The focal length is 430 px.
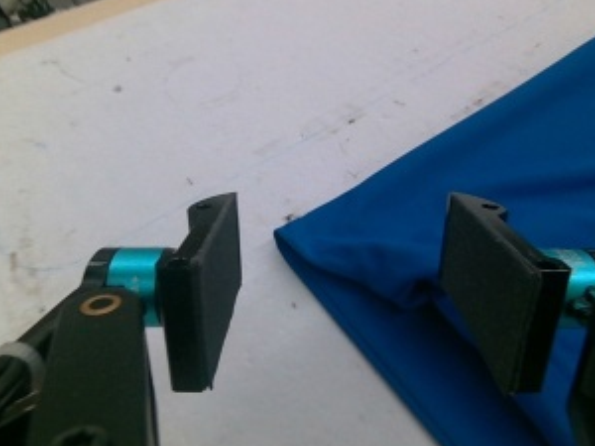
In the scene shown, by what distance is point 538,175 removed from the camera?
0.206 meters

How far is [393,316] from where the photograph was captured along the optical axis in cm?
16.8

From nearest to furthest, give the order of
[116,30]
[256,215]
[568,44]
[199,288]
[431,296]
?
[199,288] → [431,296] → [256,215] → [568,44] → [116,30]

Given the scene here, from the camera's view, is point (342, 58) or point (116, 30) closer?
point (342, 58)

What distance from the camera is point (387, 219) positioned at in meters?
0.196

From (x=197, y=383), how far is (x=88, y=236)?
0.484 ft

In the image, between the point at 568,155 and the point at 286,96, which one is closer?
the point at 568,155

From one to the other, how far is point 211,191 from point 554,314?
17.0cm

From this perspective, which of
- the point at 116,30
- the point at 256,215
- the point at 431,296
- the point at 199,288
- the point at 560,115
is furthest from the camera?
the point at 116,30

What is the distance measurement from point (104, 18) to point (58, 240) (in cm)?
21.0

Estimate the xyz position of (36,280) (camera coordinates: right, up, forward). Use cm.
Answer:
(-11.5, -2.5, 19.0)

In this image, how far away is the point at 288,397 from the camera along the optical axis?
0.155m

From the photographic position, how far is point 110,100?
0.267 metres

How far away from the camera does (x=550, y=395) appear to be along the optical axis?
144 millimetres

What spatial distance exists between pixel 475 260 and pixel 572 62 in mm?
233

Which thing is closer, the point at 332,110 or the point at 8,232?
the point at 8,232

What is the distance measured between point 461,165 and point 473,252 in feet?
0.428

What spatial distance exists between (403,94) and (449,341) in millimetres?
153

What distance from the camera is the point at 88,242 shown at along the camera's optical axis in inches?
7.93

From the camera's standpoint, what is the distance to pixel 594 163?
0.685ft

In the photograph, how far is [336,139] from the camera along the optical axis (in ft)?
0.768

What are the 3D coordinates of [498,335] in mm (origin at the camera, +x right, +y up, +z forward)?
(39, -22, 82)

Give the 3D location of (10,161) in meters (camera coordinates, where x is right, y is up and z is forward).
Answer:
(-0.158, 0.034, 0.238)
